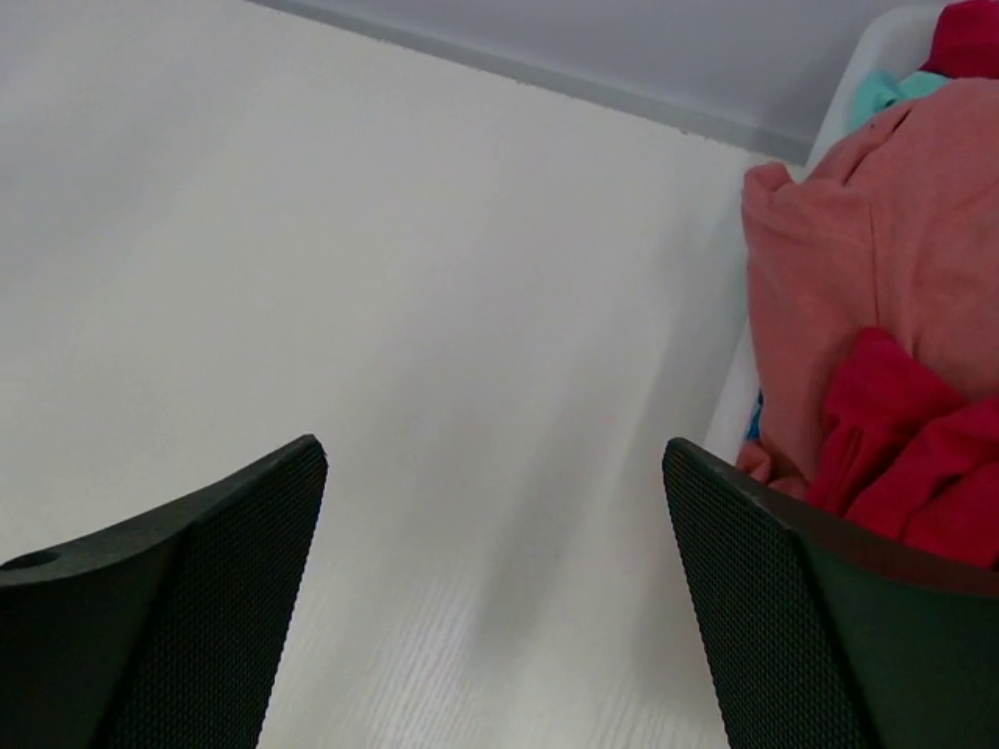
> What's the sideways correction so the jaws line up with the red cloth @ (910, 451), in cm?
Right by 12.7 centimeters.
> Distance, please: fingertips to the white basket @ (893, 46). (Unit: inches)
13.1 inches.
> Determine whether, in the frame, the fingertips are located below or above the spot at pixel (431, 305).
Below.
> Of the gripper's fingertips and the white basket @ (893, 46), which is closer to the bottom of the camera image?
The gripper's fingertips.
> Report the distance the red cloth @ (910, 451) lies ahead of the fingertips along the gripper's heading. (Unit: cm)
1.8 centimeters.
